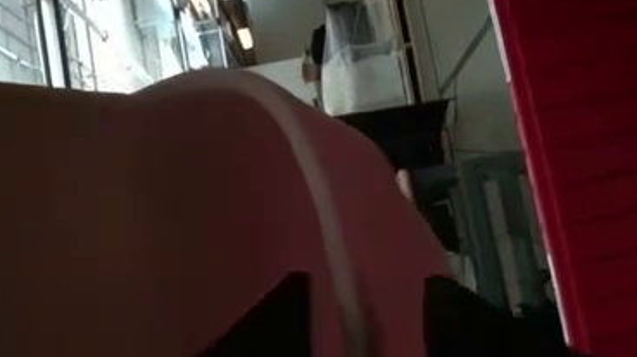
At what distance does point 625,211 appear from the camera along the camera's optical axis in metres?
0.440

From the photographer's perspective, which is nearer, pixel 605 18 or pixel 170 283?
pixel 170 283

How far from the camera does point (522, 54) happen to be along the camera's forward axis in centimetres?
46.3

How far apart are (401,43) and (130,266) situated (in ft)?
18.251

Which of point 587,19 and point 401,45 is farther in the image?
point 401,45

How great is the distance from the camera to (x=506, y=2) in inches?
18.62

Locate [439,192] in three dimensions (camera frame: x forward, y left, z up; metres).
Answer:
(2.831, -0.612, -0.072)

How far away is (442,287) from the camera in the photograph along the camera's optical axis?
0.098 meters

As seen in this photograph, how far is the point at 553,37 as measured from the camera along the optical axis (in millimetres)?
464

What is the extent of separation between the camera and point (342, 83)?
18.096 feet

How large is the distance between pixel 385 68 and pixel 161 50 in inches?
84.88

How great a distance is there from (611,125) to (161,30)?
17.736 ft

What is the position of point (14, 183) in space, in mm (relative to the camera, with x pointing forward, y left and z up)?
(154, 83, -1)

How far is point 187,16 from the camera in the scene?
5.371 meters

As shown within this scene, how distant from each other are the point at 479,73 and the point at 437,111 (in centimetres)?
82.2

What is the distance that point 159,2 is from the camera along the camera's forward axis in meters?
5.382

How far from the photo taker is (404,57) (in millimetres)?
5490

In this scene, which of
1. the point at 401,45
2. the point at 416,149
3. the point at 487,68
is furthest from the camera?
the point at 401,45

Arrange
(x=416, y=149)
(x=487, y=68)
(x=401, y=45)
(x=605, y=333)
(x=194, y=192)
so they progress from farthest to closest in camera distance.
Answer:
(x=401, y=45)
(x=416, y=149)
(x=487, y=68)
(x=605, y=333)
(x=194, y=192)

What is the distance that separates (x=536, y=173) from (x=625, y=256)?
95 mm

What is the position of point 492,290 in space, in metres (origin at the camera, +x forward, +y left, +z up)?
(2.602, -0.822, -0.529)

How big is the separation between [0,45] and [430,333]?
462.7 centimetres

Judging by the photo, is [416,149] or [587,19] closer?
[587,19]
